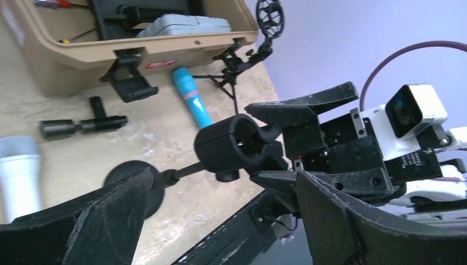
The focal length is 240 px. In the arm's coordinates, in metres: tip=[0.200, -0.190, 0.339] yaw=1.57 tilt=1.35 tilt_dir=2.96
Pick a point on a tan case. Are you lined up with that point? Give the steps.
Tan case: at (38, 27)
Spot straight below the gripper: (97, 217)
Gap right in the image ≈ -0.134 m
Gap up in the image ≈ 0.166 m
Image right, in the arm's axes = (cos(yaw), sin(yaw)) = (cos(1.57), sin(1.57)) = (0.001, 1.000)
Image up, in the arm's axes = (-sin(yaw), cos(yaw)) = (-1.000, 0.001)
Move = gap right · image right + gap up · image up = -0.134 · (0.001, 1.000) + 0.166 · (-1.000, 0.001) = (-0.166, -0.134) m
Goal = tip + move = (0.200, -0.190) + (-0.166, -0.134) = (0.034, -0.324) m
Length of the move = √((-0.166)² + (-0.134)²) = 0.213 m
Lined up (within 0.02 m)? 0.213 ≥ 0.02, so no
